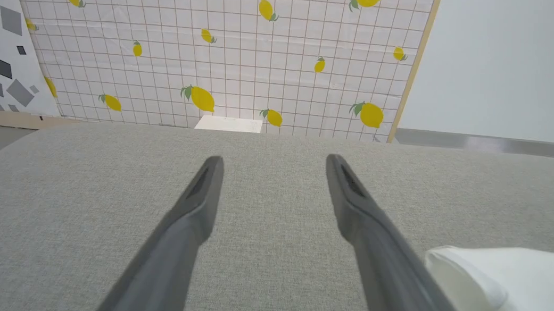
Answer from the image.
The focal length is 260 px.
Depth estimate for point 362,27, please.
Around 73.1 centimeters.
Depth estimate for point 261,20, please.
Around 73.0 centimeters.
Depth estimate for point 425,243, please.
Around 25.0 centimeters.
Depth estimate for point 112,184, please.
Around 28.6 centimeters.
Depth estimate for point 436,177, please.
Around 34.5 centimeters.
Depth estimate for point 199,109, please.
Around 89.1 centimeters.
